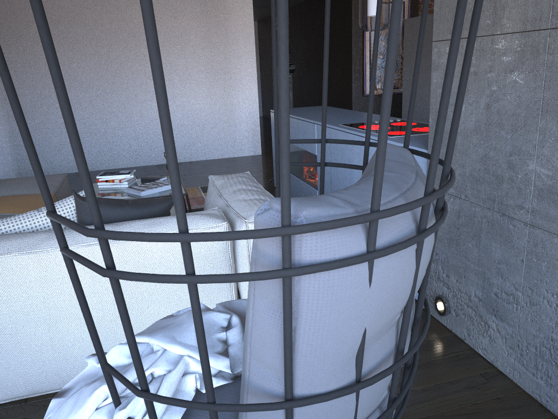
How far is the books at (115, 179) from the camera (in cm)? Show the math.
Edge pixels: (96, 178), (135, 177)
Real span: about 31.7 cm
Span in the image = sqrt((135 - 96)^2 + (178 - 177)^2) = 39 px
Focal length: about 480 px
Depth = focal length * real span / span in the image = 480 * 31.7 / 39 = 390.2 cm
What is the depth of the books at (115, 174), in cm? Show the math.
Edge pixels: (96, 176), (134, 173)
Real span: about 30.8 cm
Span in the image = sqrt((134 - 96)^2 + (176 - 173)^2) = 38 px
Depth = focal length * real span / span in the image = 480 * 30.8 / 38 = 389.1 cm
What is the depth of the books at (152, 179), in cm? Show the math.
Edge pixels: (140, 179), (167, 176)
Real span: about 22.6 cm
Span in the image = sqrt((167 - 140)^2 + (179 - 176)^2) = 27 px
Depth = focal length * real span / span in the image = 480 * 22.6 / 27 = 401.8 cm
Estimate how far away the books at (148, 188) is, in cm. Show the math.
Edge pixels: (127, 194), (170, 183)
Real span: about 33.9 cm
Span in the image = sqrt((170 - 127)^2 + (194 - 183)^2) = 44 px
Depth = focal length * real span / span in the image = 480 * 33.9 / 44 = 369.8 cm
